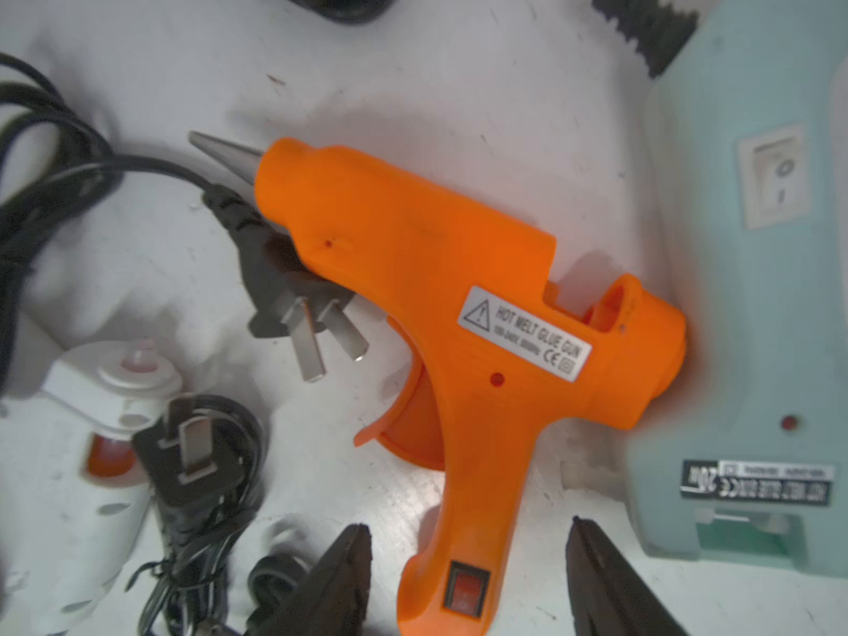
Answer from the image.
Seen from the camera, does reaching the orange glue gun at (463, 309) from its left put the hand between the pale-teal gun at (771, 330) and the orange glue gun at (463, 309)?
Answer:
No.
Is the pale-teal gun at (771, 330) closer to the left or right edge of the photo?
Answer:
Right.
